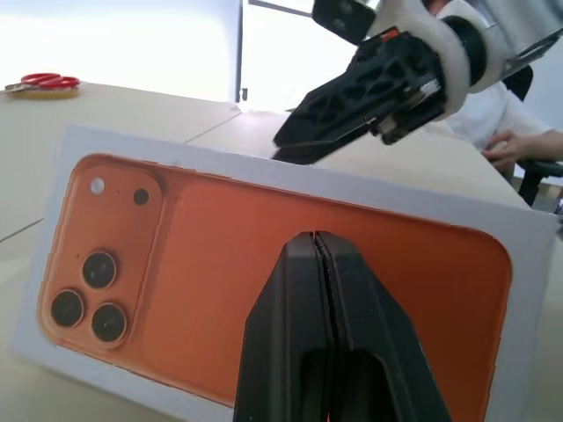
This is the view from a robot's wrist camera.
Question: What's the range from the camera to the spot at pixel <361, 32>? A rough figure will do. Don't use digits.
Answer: twenty-one centimetres

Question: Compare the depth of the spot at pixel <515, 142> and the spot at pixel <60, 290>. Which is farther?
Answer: the spot at pixel <515, 142>

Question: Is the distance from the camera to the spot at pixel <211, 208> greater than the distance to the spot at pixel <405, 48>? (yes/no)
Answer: no

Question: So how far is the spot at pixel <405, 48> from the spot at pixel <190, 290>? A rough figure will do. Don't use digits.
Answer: sixteen centimetres

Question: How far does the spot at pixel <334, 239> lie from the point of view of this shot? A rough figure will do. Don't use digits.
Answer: nine centimetres

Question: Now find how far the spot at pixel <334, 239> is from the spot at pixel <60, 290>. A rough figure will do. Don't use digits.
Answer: eleven centimetres

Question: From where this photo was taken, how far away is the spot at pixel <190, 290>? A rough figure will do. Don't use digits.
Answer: twelve centimetres

